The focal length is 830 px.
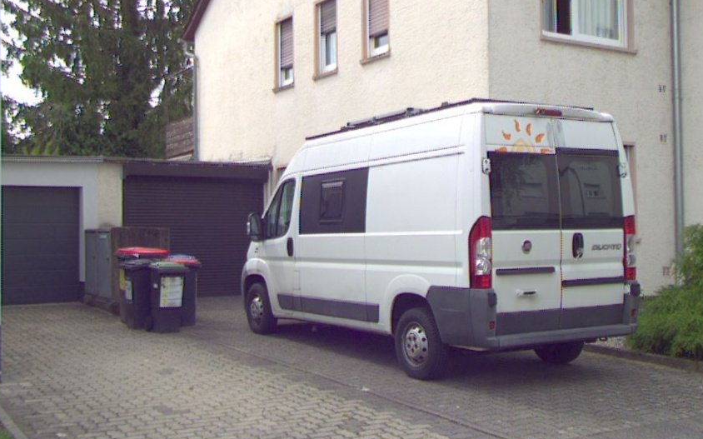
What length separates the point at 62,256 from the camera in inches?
562

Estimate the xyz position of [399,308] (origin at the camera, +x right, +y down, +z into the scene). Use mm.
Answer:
(463, 864, 8390)

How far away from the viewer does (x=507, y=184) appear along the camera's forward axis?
7414mm

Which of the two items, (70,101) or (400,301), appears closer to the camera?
(400,301)

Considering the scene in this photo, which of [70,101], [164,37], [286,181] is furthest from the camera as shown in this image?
[164,37]

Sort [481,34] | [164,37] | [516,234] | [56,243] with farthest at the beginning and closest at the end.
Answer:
[164,37]
[56,243]
[481,34]
[516,234]

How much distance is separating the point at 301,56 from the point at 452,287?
28.8 ft

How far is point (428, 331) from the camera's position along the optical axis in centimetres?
787

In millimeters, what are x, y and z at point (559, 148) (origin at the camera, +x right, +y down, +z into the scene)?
(1894, -631, 7780)

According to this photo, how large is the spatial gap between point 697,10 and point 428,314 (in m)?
7.92

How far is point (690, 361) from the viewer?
8802 millimetres

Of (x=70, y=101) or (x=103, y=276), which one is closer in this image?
(x=103, y=276)

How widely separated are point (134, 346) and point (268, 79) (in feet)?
26.2

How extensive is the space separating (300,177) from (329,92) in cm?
489

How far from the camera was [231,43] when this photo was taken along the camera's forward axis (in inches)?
705

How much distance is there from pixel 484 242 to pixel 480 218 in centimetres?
20

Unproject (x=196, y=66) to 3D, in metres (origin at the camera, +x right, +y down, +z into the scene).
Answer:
(-3.68, -3.48, 19.28)

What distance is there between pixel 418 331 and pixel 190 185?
332 inches

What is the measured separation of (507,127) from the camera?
24.6 ft

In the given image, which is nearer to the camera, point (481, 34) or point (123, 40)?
point (481, 34)

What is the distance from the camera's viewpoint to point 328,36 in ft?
48.8

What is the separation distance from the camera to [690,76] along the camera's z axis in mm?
13160

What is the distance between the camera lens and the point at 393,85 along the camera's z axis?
12.9m
